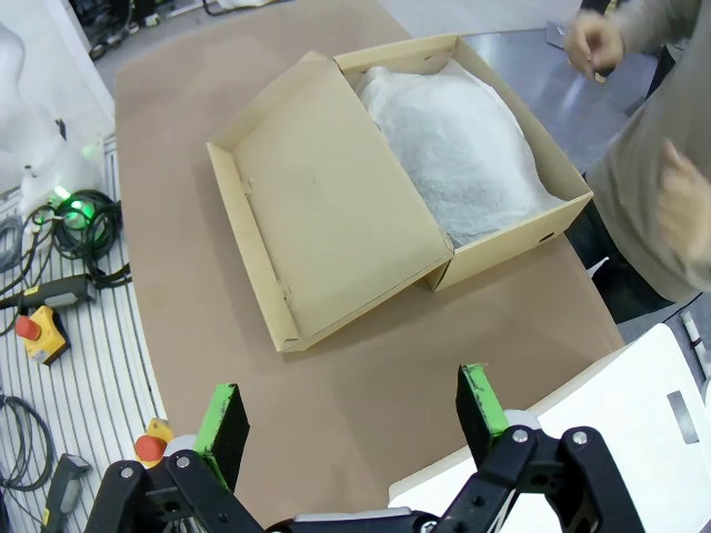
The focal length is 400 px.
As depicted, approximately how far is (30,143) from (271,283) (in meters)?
0.547

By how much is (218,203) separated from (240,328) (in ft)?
0.624

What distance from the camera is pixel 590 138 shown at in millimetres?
1811

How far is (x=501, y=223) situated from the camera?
0.461 meters

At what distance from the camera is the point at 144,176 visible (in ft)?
1.885

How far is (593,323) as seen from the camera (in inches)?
18.93

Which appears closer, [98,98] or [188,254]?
[188,254]

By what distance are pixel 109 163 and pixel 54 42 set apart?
973 mm

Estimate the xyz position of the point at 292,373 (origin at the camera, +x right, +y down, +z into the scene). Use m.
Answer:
(-0.075, 0.116, 0.462)

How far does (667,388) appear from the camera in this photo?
34.5 centimetres

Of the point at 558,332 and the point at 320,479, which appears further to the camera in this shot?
the point at 558,332

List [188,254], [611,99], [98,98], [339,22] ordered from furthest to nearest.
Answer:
[611,99] > [98,98] > [339,22] > [188,254]

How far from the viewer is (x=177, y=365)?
46.3 centimetres

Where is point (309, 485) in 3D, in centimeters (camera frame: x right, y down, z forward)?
(-5.3, 23.9, 41.1)

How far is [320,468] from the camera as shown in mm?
420

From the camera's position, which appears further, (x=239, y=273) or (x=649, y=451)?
(x=239, y=273)

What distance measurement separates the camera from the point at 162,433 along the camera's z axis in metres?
0.499

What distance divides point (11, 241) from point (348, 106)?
0.765 metres

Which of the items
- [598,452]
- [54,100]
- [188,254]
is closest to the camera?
[598,452]

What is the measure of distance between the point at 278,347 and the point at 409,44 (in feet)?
1.511

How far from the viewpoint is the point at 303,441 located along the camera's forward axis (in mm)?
431

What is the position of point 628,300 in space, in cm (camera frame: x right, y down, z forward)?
(56.0, 5.2, 69.5)

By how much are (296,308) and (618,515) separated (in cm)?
44.8
